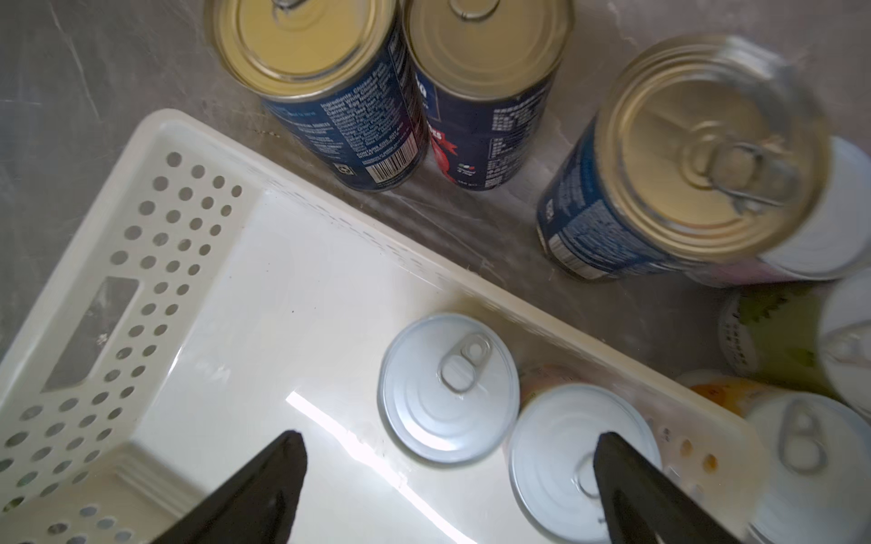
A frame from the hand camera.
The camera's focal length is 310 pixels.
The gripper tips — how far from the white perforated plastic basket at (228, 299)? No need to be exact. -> about 9 inches
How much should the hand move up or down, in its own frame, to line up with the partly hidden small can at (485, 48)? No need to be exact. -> up by 4 inches
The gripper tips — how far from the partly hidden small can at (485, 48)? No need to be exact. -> about 6 inches
